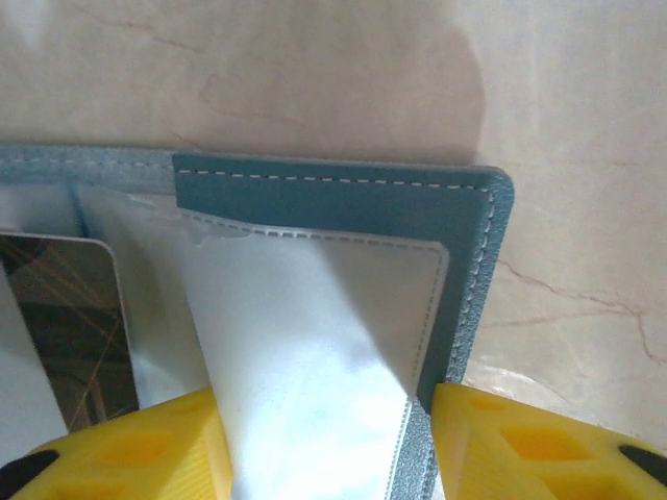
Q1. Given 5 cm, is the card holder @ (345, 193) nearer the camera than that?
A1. No.

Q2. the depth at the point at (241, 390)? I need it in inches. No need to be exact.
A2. Roughly 3 in from the viewpoint.

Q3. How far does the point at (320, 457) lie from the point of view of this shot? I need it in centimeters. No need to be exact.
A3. I'd say 10 cm.

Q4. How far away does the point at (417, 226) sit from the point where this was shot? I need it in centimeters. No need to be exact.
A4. 8 cm from the camera.

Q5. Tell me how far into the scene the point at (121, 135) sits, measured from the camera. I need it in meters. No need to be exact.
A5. 0.07 m.

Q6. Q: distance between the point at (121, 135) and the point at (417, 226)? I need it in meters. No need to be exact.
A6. 0.05 m

